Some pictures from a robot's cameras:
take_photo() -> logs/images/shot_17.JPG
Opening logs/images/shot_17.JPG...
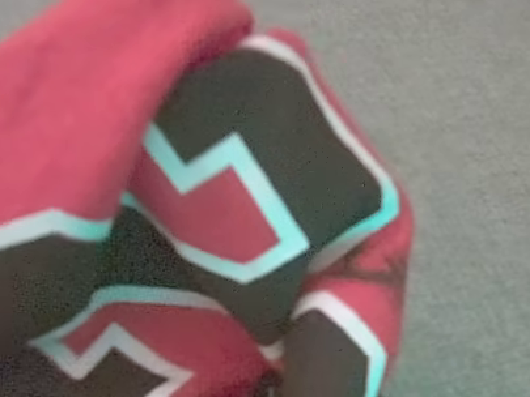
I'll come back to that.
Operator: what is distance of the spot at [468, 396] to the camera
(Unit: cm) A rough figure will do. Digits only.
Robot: 13
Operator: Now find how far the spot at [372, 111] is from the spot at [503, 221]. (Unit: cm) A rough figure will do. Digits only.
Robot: 5
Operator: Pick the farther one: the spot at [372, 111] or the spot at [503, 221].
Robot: spot at [372, 111]
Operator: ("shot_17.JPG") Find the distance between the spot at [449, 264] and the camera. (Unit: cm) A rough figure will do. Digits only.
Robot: 16
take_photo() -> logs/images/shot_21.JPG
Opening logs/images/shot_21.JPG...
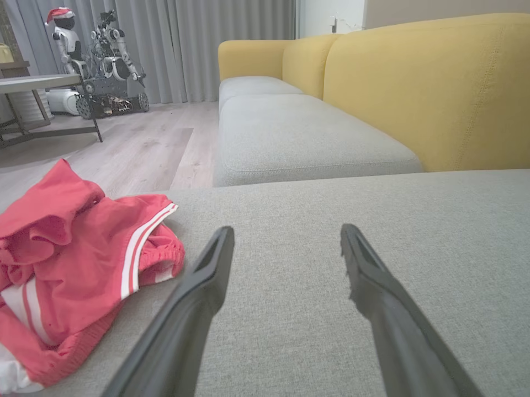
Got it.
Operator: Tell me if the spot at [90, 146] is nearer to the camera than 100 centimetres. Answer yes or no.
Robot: No
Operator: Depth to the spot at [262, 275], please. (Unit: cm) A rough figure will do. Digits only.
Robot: 28
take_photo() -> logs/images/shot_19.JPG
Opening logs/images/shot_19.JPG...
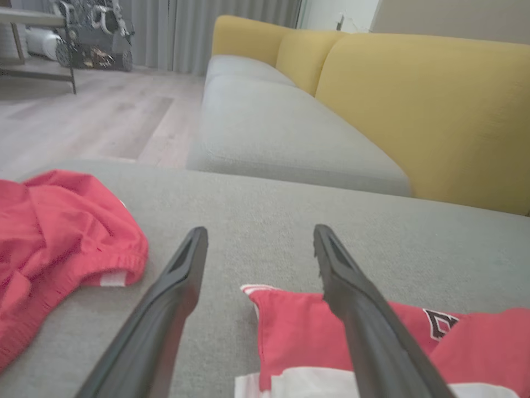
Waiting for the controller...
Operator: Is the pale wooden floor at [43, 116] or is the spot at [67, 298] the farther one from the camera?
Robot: pale wooden floor at [43, 116]
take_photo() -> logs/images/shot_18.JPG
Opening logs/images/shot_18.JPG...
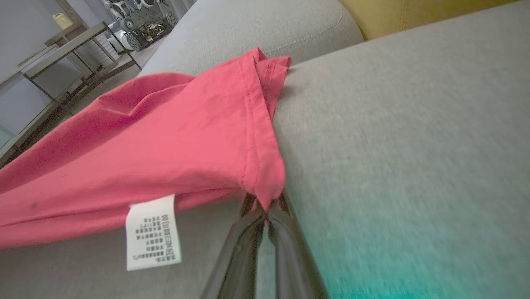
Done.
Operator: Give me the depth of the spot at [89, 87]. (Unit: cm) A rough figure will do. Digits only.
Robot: 213
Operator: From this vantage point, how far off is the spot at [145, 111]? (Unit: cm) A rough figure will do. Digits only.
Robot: 22
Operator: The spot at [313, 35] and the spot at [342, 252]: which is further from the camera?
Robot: spot at [313, 35]
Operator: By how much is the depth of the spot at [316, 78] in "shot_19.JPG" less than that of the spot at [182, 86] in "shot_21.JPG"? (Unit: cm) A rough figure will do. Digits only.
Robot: 195
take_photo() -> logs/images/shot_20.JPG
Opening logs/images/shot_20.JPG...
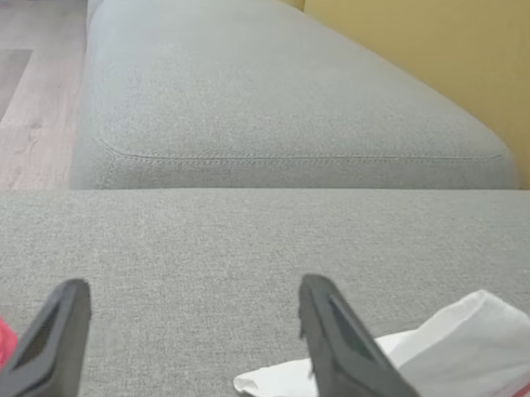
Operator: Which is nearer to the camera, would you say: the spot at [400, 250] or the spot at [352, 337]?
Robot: spot at [352, 337]
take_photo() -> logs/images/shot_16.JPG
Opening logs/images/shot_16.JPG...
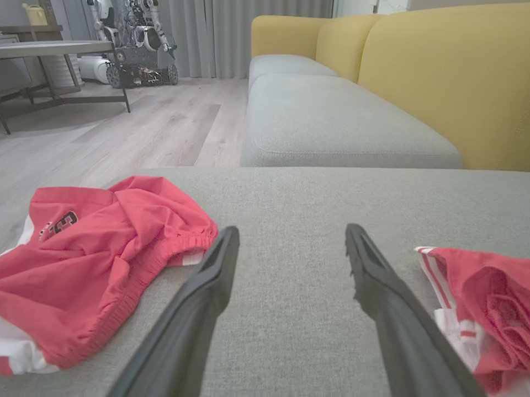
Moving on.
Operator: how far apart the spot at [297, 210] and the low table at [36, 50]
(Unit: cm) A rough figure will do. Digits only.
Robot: 193
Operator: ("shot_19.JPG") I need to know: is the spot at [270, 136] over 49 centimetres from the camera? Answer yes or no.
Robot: Yes
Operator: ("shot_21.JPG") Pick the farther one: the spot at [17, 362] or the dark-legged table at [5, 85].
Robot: dark-legged table at [5, 85]
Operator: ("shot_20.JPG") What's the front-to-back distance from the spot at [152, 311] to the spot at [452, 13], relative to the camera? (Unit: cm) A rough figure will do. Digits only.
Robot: 66
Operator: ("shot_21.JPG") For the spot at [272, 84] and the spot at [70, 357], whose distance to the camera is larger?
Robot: spot at [272, 84]
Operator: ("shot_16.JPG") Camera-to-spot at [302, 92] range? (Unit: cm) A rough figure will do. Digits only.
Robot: 102
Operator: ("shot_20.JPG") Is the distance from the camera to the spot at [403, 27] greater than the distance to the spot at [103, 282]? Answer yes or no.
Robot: Yes
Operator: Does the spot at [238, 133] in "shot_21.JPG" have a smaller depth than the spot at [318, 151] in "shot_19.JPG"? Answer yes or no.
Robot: No
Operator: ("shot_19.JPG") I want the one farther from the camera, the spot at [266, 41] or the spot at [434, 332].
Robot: spot at [266, 41]
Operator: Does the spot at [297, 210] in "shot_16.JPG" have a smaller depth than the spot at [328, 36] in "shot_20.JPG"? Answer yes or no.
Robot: Yes
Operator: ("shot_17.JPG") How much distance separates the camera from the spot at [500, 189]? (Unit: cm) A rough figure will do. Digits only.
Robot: 18
